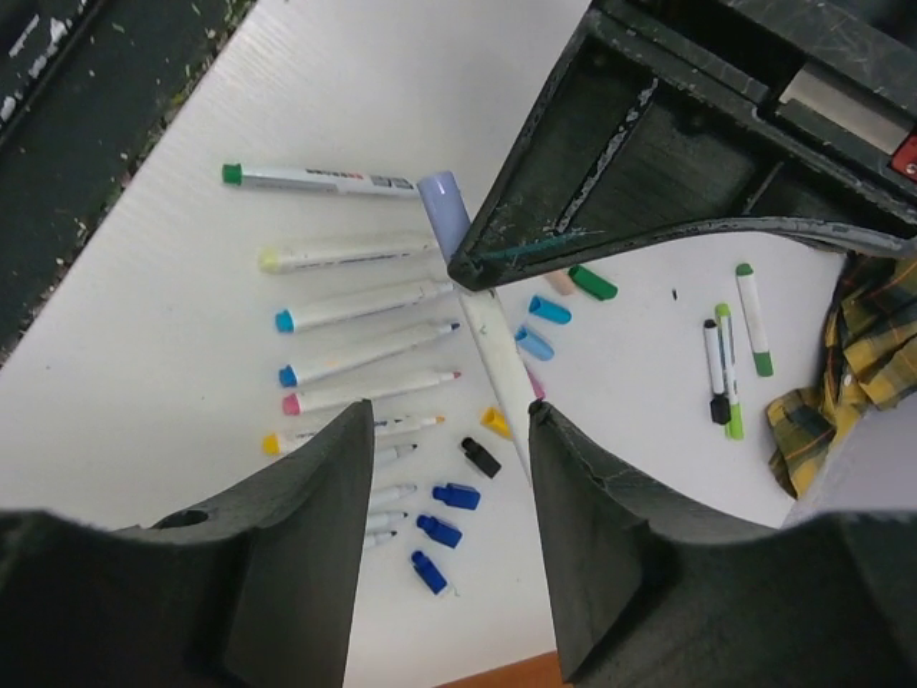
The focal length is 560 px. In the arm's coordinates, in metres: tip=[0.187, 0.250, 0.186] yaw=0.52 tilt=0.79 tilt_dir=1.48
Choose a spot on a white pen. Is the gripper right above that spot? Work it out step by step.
White pen: pixel (304, 371)
Going straight down, the gripper lands at: (283, 301)
Error right in the image ~ 0.006 m
Error up in the image ~ -0.038 m
Image right, in the arm's axes = (cos(yaw), sin(yaw)) = (cos(0.52), sin(0.52)) = (0.868, 0.497)
Image up, in the arm's axes = (-sin(yaw), cos(yaw)) = (-0.497, 0.868)
Move = error right * image right + error up * image up = 0.006 * (0.868, 0.497) + (-0.038) * (-0.497, 0.868) = (0.024, -0.030) m
New position = tip + move = (0.187, 0.250) + (0.024, -0.030) = (0.211, 0.220) m
Length of the move = sqrt(0.024**2 + (-0.030)**2) = 0.038 m
Lined up (within 0.02 m)? 0.038 >= 0.02, so no
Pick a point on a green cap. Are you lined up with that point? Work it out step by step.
Green cap: pixel (583, 278)
Going straight down, the gripper lands at: (283, 301)
Error right in the image ~ 0.203 m
Error up in the image ~ -0.002 m
Image right, in the arm's axes = (cos(yaw), sin(yaw)) = (cos(0.52), sin(0.52)) = (0.868, 0.497)
Image up, in the arm's axes = (-sin(yaw), cos(yaw)) = (-0.497, 0.868)
Move = error right * image right + error up * image up = 0.203 * (0.868, 0.497) + (-0.002) * (-0.497, 0.868) = (0.177, 0.099) m
New position = tip + move = (0.187, 0.250) + (0.177, 0.099) = (0.364, 0.349) m
Length of the move = sqrt(0.177**2 + 0.099**2) = 0.203 m
Lined up (within 0.02 m)? 0.203 >= 0.02, so no
